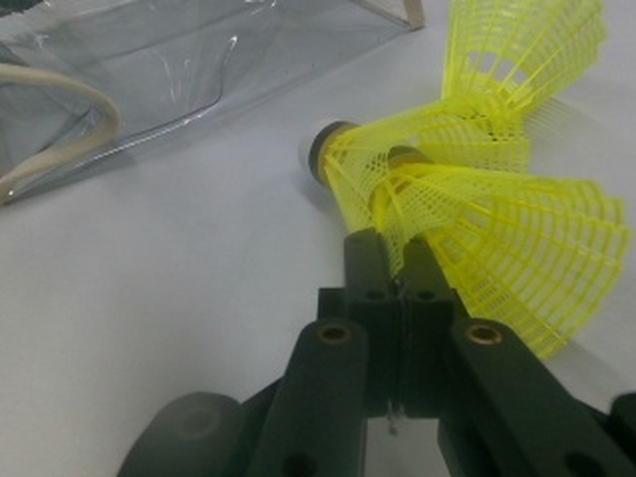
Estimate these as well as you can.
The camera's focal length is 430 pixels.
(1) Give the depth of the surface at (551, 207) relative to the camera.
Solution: 4.3in
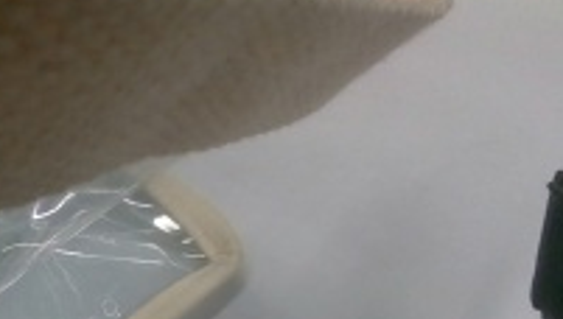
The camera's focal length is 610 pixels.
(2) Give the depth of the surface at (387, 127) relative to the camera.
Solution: 9.8in
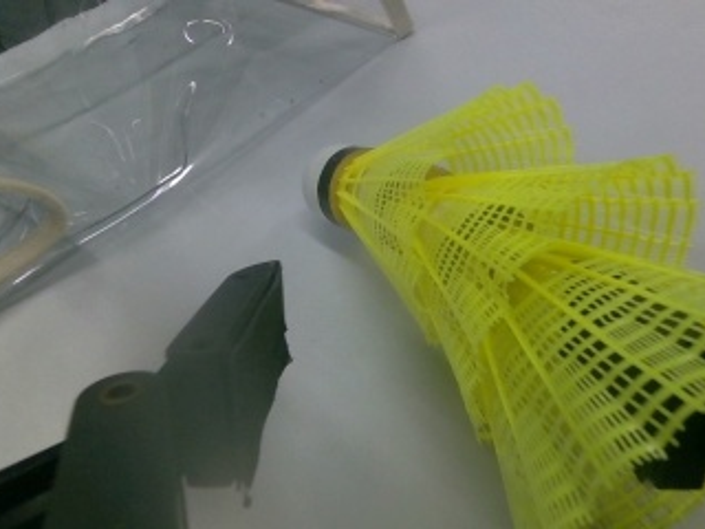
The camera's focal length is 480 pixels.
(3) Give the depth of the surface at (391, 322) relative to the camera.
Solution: 5.4in
